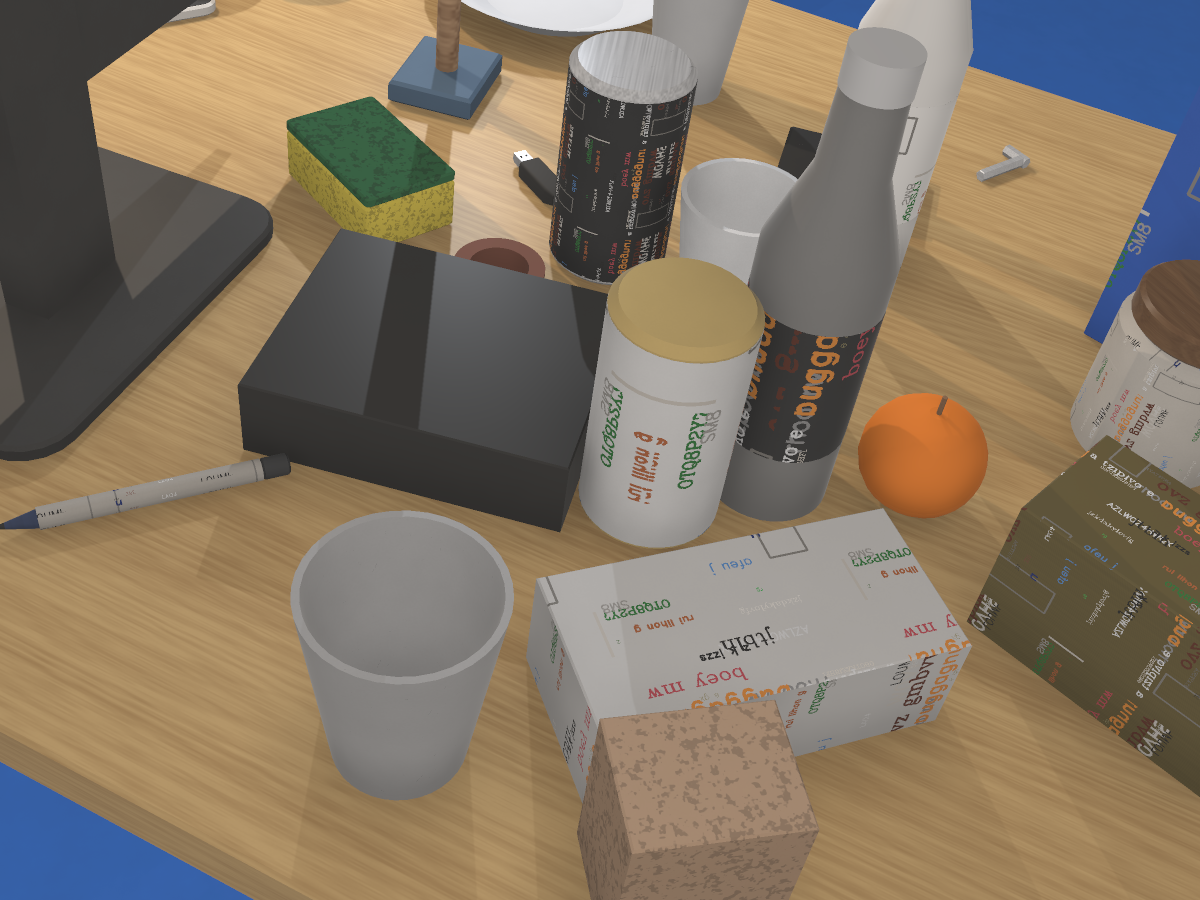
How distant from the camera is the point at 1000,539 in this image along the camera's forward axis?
0.672m

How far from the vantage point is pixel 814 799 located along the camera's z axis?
0.558 m

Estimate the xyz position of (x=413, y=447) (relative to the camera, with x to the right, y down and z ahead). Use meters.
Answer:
(-0.083, -0.001, 0.626)

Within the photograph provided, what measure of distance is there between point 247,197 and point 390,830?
1.294 ft

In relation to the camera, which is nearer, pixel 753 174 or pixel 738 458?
pixel 738 458

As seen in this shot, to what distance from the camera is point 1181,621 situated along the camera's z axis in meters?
0.546

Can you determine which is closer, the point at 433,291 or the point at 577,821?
the point at 577,821

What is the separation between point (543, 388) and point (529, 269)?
0.120m

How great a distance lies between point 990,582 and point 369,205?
373mm

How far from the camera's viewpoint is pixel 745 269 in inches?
27.99

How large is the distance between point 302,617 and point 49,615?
0.528ft

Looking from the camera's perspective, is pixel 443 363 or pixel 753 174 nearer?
pixel 443 363

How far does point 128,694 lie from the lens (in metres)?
0.556

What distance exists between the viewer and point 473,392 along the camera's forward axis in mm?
640

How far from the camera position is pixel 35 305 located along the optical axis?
2.250 ft

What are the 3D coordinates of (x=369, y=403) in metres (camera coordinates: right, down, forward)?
(-0.103, -0.021, 0.627)

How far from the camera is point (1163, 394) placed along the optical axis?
0.665 meters
